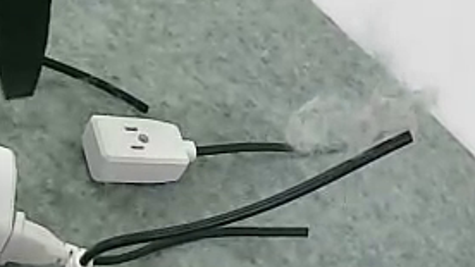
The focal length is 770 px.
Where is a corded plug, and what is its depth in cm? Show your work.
Location: (126, 150)
Edges: (82, 147), (196, 154)
Span in pixels = √((196 - 82)² + (154 - 147)²) = 114 px
True span ≈ 5.8 cm
Depth = focal length · true span / span in pixels = 770 · 5.8 / 114 = 39.2 cm
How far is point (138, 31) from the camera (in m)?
0.475
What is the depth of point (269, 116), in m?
0.489
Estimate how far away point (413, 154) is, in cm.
54.6
